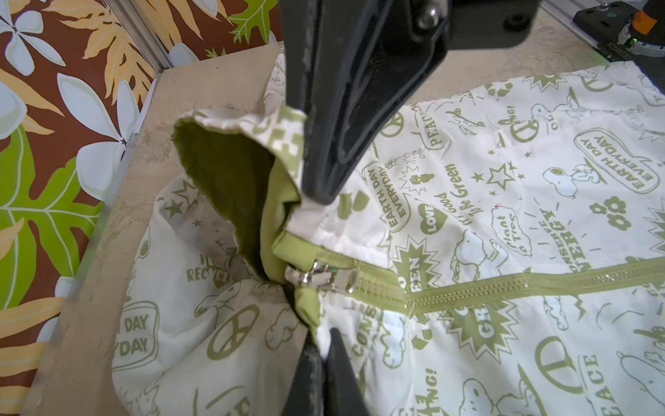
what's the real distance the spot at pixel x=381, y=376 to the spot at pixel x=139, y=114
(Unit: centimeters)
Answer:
Roughly 58.0 cm in a straight line.
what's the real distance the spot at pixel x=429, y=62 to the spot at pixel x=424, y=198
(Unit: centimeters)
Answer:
Roughly 18.9 cm in a straight line.
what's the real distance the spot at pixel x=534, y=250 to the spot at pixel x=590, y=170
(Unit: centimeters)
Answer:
Roughly 11.5 cm in a straight line.
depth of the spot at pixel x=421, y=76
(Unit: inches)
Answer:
3.8 in.
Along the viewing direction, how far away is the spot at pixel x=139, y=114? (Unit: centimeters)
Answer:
The camera is 46.2 cm from the spot at pixel x=139, y=114.
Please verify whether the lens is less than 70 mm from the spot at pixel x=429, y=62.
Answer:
No.
